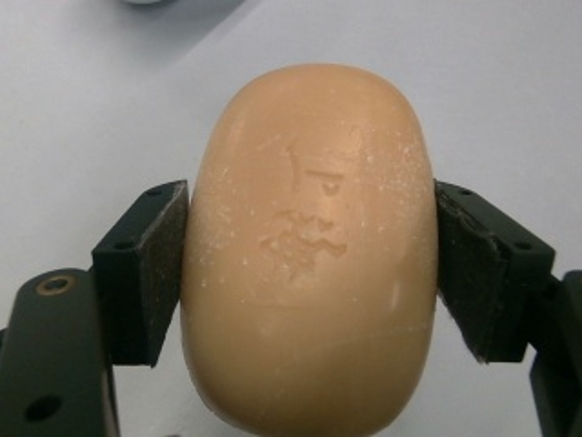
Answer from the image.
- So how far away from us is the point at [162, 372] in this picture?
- 179 millimetres from the camera.
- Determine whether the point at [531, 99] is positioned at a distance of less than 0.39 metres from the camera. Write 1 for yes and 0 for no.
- 1
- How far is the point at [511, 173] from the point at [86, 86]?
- Roughly 243 millimetres.
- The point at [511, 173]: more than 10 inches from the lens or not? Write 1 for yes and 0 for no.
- 0
